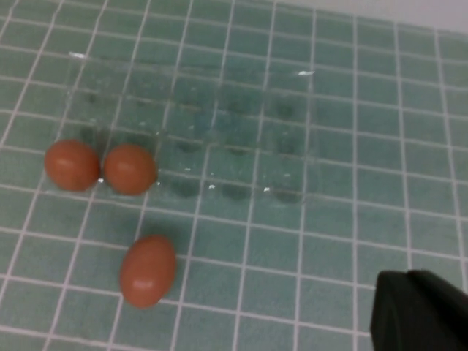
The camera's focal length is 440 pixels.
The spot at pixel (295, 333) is zero millimetres above the tabletop.
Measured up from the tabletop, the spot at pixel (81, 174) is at forty-four millimetres.
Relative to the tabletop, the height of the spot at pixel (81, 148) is fifty-three millimetres.
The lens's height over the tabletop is three hundred sixty-nine millimetres.
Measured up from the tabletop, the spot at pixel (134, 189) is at thirty-four millimetres.
